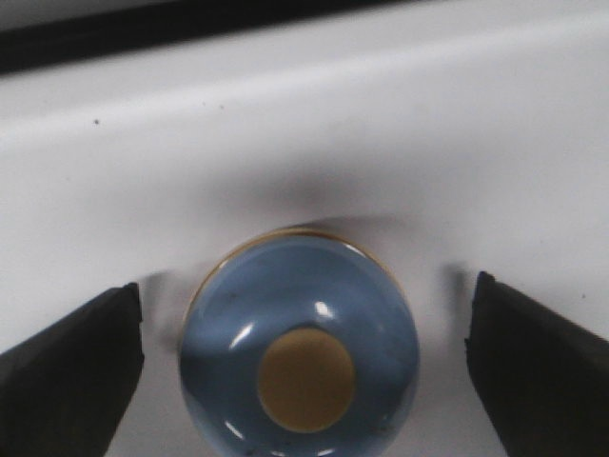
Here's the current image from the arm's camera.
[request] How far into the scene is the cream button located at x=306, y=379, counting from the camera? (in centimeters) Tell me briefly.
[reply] In camera coordinates, the cream button located at x=306, y=379 has a depth of 9.7 cm.
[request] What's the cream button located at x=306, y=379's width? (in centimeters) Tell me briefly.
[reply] Width-wise, the cream button located at x=306, y=379 comes in at 2.0 cm.
